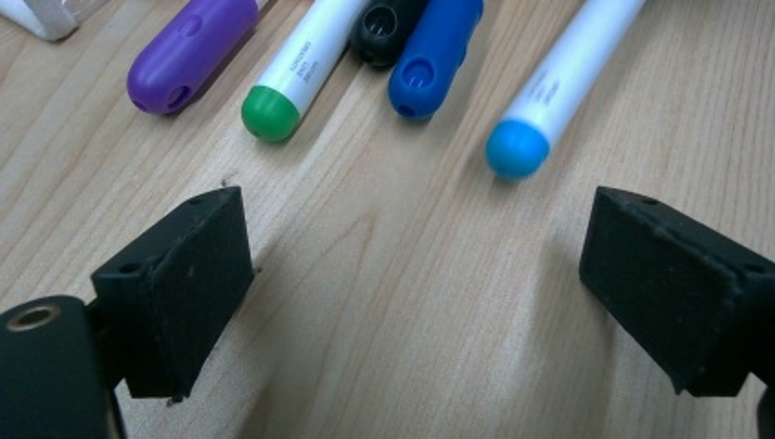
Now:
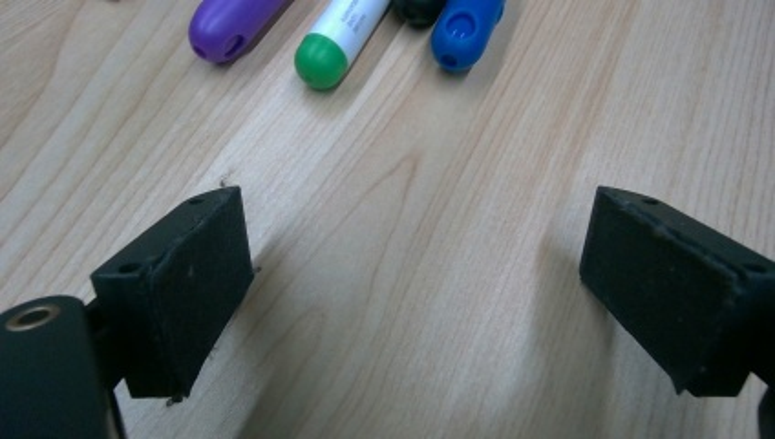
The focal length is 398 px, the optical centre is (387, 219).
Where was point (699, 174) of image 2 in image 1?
hidden
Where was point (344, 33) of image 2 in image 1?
[294, 84]
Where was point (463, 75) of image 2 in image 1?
[424, 123]
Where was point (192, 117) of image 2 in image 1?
[135, 175]
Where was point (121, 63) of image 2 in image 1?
[60, 114]
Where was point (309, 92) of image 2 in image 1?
[261, 144]
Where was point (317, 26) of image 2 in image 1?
[264, 77]
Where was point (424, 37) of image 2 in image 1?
[384, 80]
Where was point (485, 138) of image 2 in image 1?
[447, 192]
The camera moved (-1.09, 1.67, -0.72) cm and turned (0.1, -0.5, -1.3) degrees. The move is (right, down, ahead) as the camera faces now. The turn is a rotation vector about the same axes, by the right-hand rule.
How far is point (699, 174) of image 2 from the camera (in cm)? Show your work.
Same point in image 1: hidden, so can't triangulate
Depth ≈ 11.1 cm
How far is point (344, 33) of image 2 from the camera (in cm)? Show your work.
Same point in image 1: (294, 84)
Lens distortion: small
Corrected for the turn = (294, 84) rotated by (-0.1, 0.5, 1.3) degrees = (301, 83)
Disparity in y = 83 - 33 = 50 px
Pixels from centre = 83 - 219 = -136 px
Depth = (focal length * move down - pixels from centre * move ahead) / disparity = (398 * 1.67 - (-136) * (-0.72)) / 50 = (664.66 - 97.92) / 50 = 566.74 / 50 = 11.3 cm
